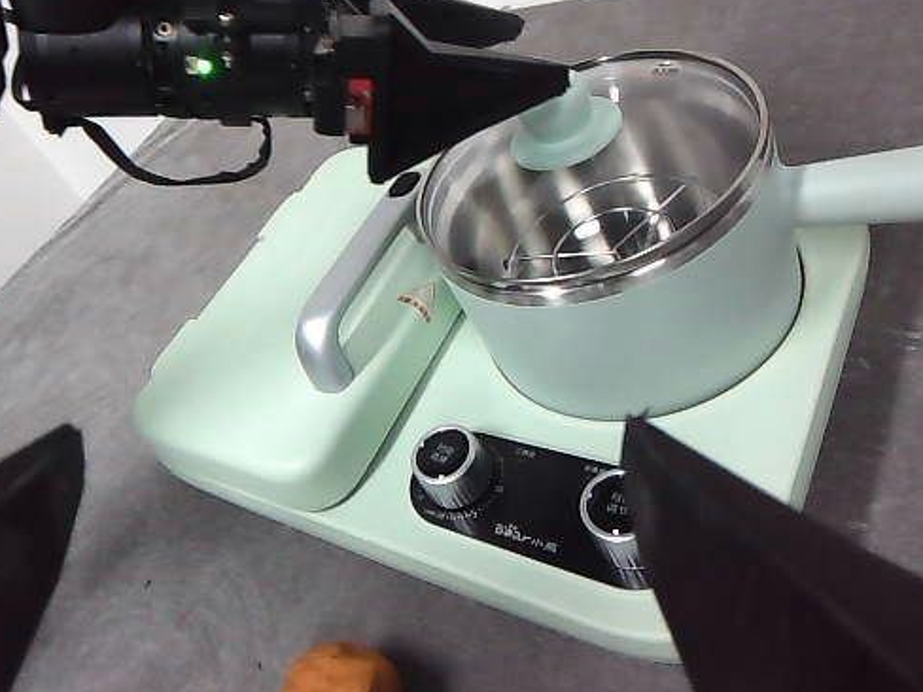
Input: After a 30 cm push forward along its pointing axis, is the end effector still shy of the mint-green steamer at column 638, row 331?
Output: no
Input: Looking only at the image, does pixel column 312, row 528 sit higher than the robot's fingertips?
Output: No.
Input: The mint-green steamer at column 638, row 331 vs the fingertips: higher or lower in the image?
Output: The mint-green steamer at column 638, row 331 is higher in the image.
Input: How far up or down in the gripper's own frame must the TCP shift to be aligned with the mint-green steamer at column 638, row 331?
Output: It's 8.5 cm down in the gripper's frame.
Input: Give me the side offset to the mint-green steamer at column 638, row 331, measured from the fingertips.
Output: Maybe 11.5 cm right.
